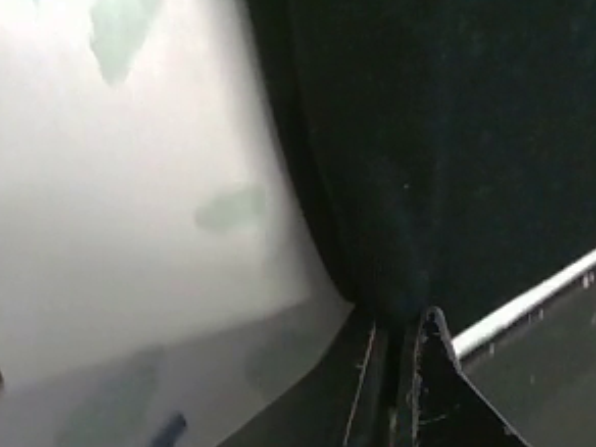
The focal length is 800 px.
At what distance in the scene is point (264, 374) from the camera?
144mm

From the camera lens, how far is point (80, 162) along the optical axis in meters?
0.109

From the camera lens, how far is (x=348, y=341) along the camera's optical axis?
124 millimetres

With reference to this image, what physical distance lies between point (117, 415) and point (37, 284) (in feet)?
0.091

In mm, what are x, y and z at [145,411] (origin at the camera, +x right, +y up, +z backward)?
(-23, -29, -132)

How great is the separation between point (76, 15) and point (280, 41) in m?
0.029

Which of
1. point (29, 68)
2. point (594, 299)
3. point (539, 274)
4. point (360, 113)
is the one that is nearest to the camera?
point (29, 68)

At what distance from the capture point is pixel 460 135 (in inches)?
5.51

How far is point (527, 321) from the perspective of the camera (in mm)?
184

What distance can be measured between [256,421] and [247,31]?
0.053m

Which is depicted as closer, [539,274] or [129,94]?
[129,94]

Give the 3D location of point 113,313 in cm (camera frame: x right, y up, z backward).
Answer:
(-2.6, -1.3, -12.1)

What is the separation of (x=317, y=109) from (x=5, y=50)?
0.145 feet

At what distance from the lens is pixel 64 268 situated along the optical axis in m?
0.114

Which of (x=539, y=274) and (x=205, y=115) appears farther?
(x=539, y=274)

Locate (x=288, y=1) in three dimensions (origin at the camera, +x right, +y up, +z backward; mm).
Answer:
(-1, 32, -115)

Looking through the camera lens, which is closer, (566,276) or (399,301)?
(399,301)

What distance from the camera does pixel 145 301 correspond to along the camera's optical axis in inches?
4.86

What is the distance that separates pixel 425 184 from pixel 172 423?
0.057 meters

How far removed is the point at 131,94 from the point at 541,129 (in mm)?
82

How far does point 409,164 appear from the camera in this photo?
0.434 ft

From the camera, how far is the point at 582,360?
0.205m

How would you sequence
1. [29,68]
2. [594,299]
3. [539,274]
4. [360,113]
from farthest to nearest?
[594,299] → [539,274] → [360,113] → [29,68]
